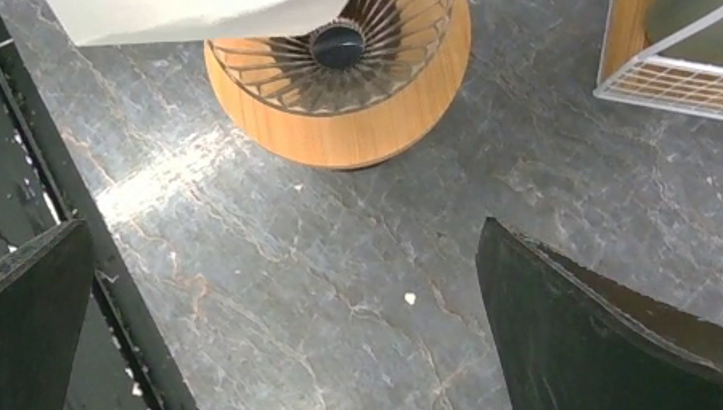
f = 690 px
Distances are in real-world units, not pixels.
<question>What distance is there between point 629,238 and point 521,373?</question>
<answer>33.8 centimetres</answer>
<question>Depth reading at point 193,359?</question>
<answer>44.2 centimetres</answer>
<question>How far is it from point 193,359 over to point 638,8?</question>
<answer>35.4 centimetres</answer>
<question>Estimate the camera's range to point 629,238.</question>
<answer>43.9 centimetres</answer>
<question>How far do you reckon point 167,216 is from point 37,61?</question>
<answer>14.7 centimetres</answer>
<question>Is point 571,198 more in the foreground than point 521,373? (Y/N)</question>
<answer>N</answer>
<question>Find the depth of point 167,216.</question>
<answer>45.0 centimetres</answer>
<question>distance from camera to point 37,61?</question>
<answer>46.1 centimetres</answer>
